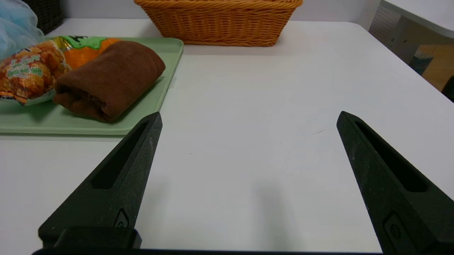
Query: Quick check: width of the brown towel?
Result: Approximately 6.7 cm.
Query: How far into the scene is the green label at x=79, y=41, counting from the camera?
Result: Depth: 32.6 cm.
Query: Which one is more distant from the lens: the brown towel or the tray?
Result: The tray is the farther one.
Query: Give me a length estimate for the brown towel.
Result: around 12.3 cm
